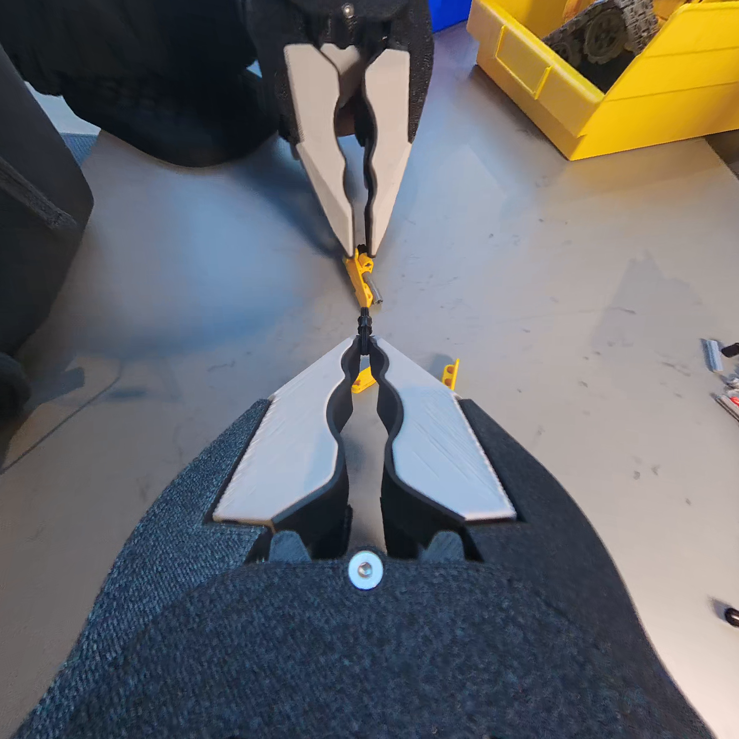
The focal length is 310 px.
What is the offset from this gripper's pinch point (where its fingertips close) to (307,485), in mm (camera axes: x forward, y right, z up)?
(-83, -14, -40)

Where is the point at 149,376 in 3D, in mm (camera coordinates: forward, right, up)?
(174, -123, -4)

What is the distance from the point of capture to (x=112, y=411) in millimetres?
164

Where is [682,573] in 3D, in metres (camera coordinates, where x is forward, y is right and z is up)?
(0.150, 0.152, -0.099)

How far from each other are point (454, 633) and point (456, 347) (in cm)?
16.5

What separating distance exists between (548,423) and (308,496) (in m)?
0.161

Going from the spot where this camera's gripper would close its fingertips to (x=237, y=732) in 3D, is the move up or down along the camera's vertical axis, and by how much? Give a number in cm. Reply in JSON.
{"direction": "down", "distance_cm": 5.8}

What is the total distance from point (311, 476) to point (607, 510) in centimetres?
17.0

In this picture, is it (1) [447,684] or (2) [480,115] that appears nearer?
(1) [447,684]

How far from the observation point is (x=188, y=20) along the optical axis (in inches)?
8.85

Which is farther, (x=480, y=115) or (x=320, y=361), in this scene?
(x=480, y=115)

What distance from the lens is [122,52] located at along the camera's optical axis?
9.34 inches

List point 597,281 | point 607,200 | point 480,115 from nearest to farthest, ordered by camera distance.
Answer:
point 597,281
point 607,200
point 480,115

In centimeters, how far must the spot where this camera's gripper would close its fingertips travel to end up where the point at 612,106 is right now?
28.5

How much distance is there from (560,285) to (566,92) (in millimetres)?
171

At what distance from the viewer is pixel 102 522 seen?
143mm

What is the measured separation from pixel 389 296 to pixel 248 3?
156mm

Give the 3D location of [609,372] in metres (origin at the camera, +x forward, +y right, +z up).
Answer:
(0.196, 0.152, -0.002)

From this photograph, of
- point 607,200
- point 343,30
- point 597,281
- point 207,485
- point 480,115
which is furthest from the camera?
point 480,115

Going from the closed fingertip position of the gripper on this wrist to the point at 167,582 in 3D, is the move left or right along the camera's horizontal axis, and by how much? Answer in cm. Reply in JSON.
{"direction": "left", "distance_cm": 3.5}

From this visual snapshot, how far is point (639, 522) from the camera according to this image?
0.159m

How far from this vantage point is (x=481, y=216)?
0.249m

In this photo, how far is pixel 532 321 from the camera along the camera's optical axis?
0.685 ft

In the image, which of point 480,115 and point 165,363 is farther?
point 480,115

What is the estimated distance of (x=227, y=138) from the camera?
0.248m

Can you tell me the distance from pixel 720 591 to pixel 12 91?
1.429 ft

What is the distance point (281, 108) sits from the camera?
159mm
